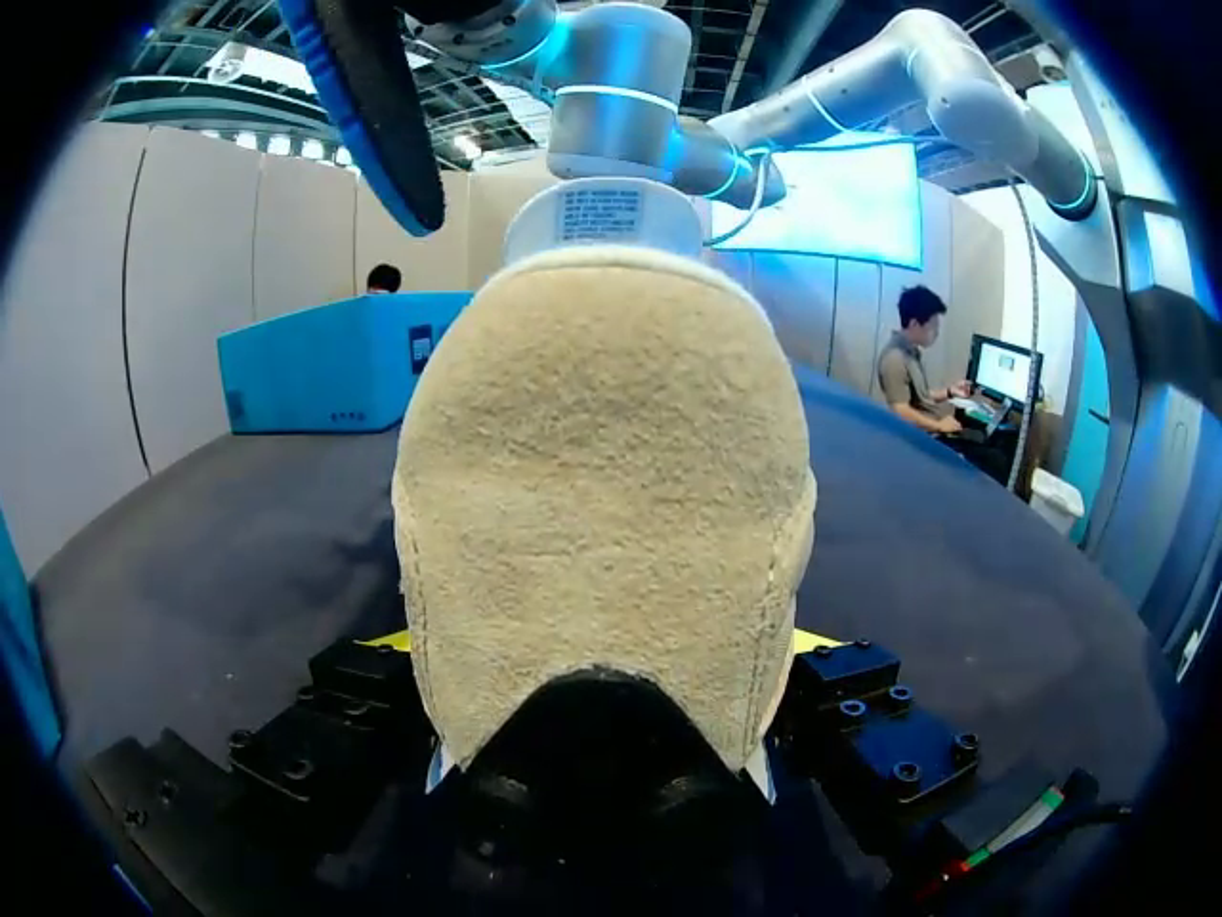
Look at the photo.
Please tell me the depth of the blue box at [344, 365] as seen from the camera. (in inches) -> It's about 13 inches away.
